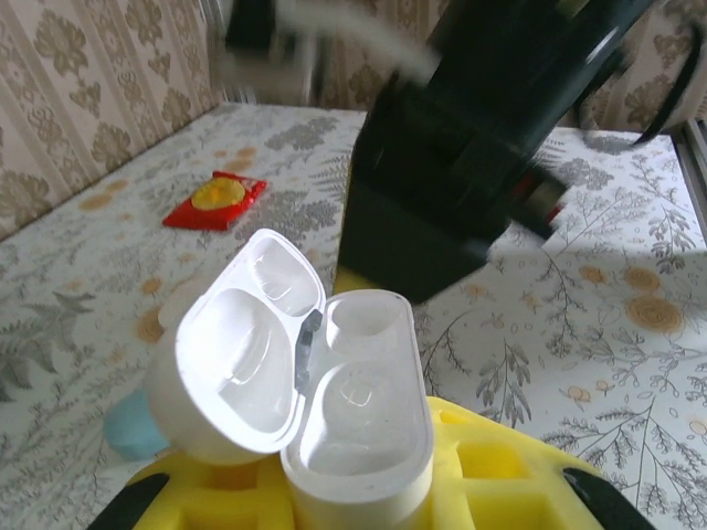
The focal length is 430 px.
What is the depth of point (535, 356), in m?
0.31
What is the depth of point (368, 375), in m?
0.07
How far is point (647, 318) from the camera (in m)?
0.33
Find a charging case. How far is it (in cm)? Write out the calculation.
Position in the image: (356, 436)
Opposite edges: (175, 321), (432, 452)
Size in pixels = √((432 - 175)² + (452 - 321)²) = 288 px
Real size ≈ 3.7 cm
Depth = focal length × real size / size in pixels = 430 × 3.7 / 288 = 5.5 cm
